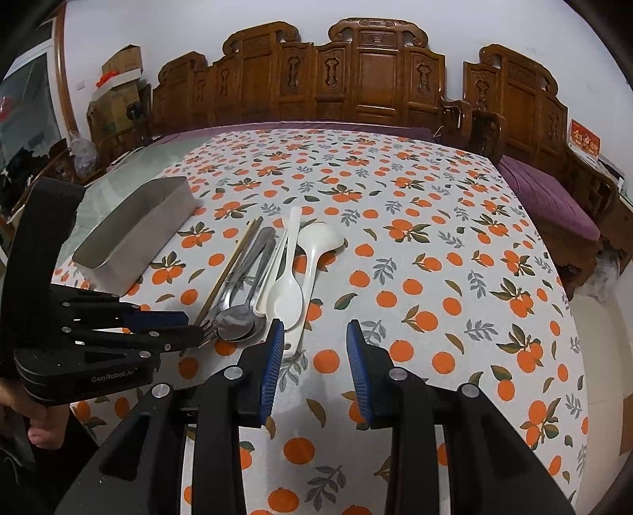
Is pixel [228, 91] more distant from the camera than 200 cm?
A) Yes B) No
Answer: B
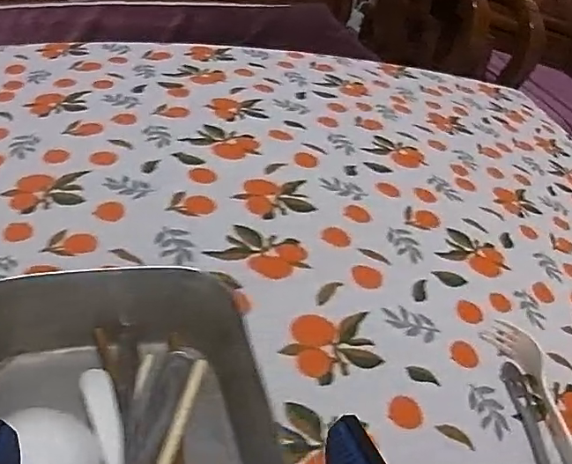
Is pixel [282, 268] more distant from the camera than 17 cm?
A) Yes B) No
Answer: A
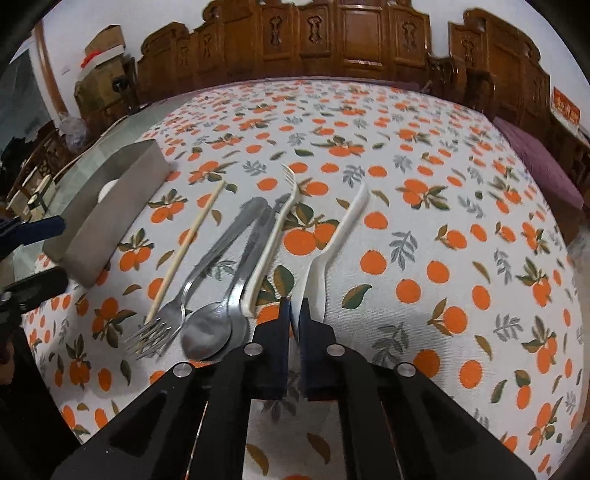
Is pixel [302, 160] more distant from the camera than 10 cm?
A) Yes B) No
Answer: A
